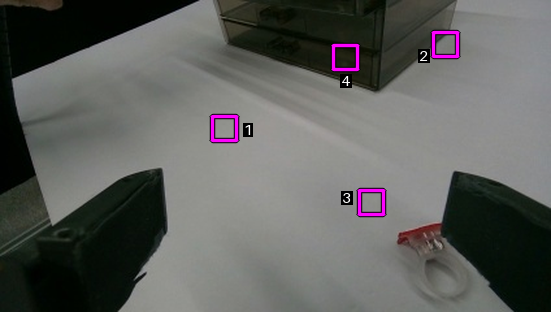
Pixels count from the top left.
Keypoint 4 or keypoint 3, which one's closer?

Keypoint 3.

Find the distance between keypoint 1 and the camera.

0.253 meters.

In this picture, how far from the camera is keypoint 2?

0.280 meters.

